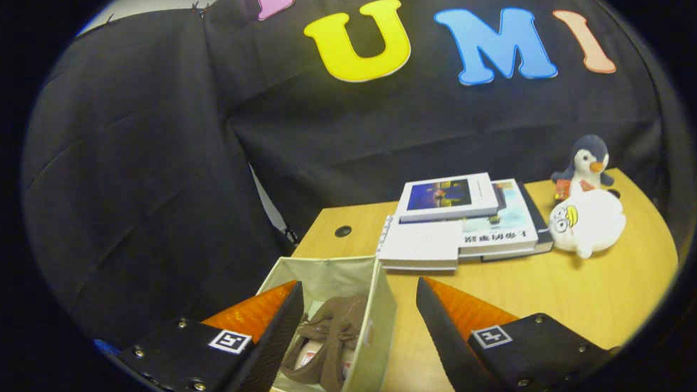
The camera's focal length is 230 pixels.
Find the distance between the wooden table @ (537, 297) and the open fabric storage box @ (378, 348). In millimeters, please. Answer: 307 millimetres
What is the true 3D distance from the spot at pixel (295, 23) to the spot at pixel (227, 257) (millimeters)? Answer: 1045 millimetres
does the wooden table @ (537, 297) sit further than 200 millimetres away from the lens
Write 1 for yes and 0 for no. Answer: 1
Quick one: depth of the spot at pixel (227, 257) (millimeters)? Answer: 822 millimetres
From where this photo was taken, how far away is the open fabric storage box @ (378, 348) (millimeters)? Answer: 256 millimetres
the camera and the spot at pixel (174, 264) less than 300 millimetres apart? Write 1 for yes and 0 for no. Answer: 0
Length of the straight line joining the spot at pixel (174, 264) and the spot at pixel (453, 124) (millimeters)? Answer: 1068 millimetres
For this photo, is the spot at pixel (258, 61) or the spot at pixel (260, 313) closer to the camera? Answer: the spot at pixel (260, 313)
